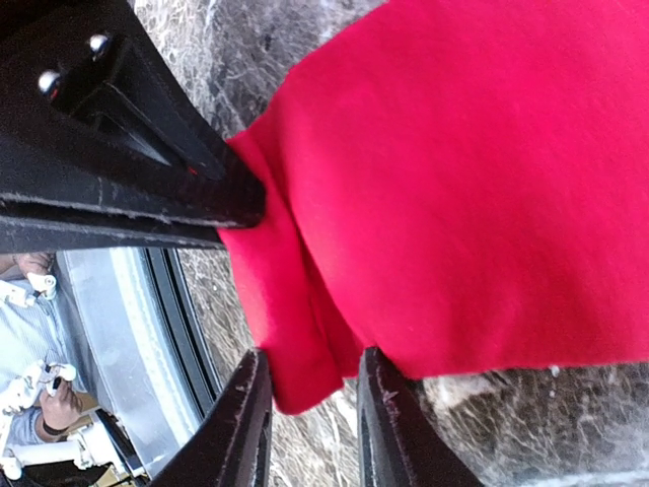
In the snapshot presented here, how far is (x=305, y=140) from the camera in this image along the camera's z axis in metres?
0.08

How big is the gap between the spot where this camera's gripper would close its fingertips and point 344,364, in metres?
0.01

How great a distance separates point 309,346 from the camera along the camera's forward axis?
90 millimetres

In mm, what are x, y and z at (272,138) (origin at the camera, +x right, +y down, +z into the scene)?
(-12, -29, 93)

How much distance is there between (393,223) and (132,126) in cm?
7.6

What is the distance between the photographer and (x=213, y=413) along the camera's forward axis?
5.5 cm

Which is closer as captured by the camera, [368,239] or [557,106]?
[557,106]

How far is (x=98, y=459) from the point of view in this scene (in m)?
0.67

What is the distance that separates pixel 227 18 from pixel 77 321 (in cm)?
76.0

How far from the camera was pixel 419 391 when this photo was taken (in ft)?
0.27

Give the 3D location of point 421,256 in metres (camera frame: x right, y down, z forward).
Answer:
(0.022, 0.002, 0.068)

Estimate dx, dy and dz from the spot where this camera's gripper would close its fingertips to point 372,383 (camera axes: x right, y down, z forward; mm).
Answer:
(11, -2, -15)

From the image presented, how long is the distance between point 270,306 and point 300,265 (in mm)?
14

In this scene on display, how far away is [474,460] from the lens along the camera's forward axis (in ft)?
0.24

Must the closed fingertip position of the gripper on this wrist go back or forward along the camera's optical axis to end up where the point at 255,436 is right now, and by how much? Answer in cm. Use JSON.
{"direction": "back", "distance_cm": 2.1}

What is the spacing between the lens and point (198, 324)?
0.16 meters

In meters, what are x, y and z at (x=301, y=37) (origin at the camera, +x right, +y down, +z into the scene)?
(-0.003, -0.058, 0.085)

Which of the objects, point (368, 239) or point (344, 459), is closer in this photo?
point (368, 239)

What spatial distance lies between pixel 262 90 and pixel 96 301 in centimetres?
36.0

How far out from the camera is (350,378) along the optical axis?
0.10 meters

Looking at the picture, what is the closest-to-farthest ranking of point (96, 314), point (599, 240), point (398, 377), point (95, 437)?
1. point (599, 240)
2. point (398, 377)
3. point (96, 314)
4. point (95, 437)

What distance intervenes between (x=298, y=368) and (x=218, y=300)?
0.07 m

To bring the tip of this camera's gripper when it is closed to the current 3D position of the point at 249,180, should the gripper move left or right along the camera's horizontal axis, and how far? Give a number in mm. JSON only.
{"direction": "left", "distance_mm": 19}

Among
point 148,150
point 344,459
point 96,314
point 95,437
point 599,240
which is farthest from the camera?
point 95,437

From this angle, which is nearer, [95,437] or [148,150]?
[148,150]

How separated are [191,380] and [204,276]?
8.3 centimetres

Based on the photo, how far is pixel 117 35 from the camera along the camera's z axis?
6.7 cm
